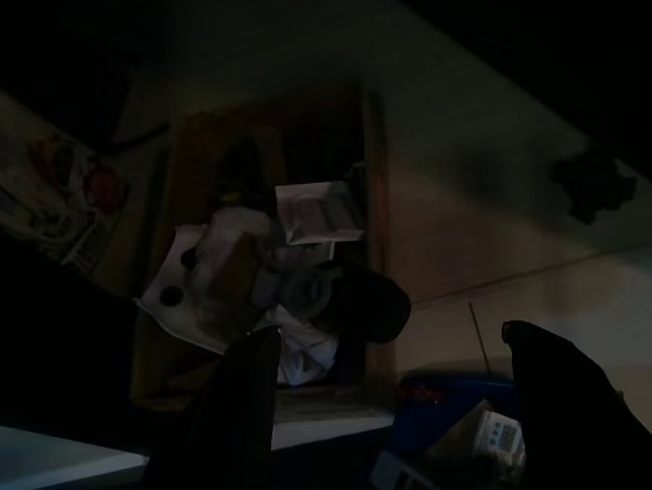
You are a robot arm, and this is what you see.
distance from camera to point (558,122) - 793 mm.
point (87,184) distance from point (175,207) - 255 mm.
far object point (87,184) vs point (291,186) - Point (87,184).
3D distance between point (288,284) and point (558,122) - 485 mm.
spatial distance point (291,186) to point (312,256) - 163 mm.
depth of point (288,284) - 611 mm.
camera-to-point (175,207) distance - 761 mm.
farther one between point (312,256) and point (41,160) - Point (41,160).
